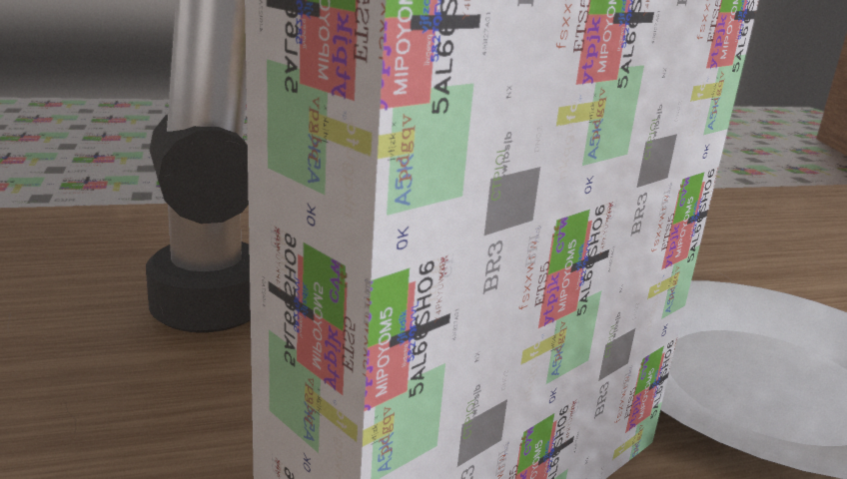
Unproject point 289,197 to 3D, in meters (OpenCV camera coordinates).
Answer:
(-0.037, -0.012, 0.202)

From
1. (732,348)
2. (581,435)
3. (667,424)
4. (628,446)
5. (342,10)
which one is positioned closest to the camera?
(342,10)

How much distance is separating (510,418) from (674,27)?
14.6 cm

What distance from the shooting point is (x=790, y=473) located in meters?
0.351

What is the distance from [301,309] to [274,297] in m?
0.014

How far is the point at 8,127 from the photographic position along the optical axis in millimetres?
3668

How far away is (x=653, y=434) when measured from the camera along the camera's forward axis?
1.186ft

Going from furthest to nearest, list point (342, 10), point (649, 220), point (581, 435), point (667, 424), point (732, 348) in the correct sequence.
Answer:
1. point (732, 348)
2. point (667, 424)
3. point (581, 435)
4. point (649, 220)
5. point (342, 10)

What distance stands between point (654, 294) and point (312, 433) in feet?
0.528

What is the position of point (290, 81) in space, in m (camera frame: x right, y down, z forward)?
(-0.035, -0.041, 0.189)

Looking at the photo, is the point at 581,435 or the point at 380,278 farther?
the point at 581,435

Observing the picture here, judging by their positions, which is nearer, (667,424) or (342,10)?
(342,10)

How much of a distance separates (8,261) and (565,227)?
1.379 feet

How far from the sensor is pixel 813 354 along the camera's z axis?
0.453 m

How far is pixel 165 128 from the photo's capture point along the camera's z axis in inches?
16.35

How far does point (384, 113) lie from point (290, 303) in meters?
0.074

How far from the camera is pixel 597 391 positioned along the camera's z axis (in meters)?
0.299

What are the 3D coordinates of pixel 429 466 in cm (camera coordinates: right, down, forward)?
(0.2, 7.2, 22.9)

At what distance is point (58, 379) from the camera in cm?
37.7

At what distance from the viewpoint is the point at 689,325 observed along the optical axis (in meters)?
0.472

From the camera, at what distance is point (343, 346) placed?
0.198 metres

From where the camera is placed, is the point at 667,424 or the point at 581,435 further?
the point at 667,424

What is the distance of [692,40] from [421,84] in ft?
0.435
